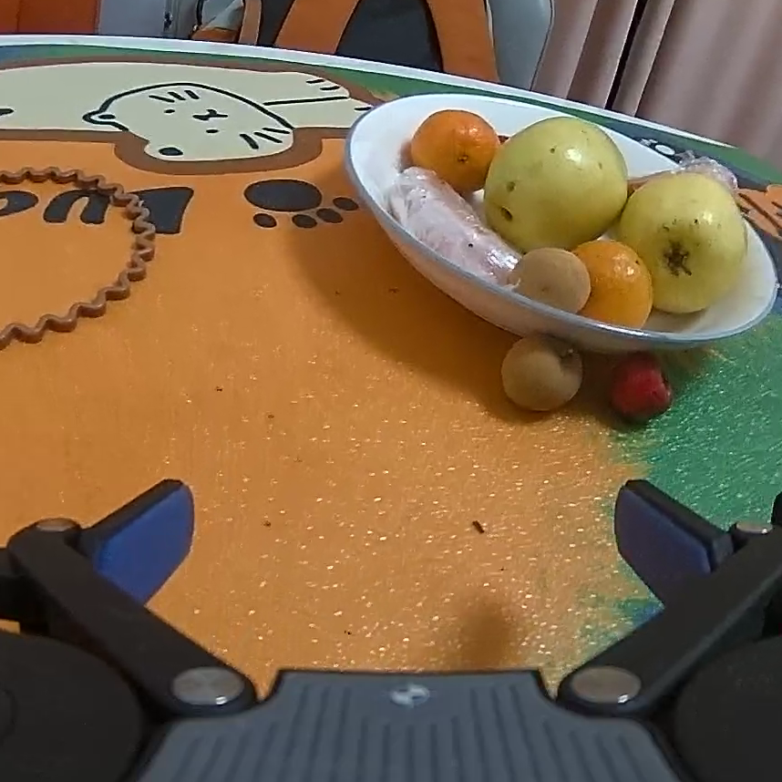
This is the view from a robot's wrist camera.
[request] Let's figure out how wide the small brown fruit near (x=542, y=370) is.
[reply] Approximately 2.7 cm.
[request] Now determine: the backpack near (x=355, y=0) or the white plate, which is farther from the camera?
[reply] The backpack.
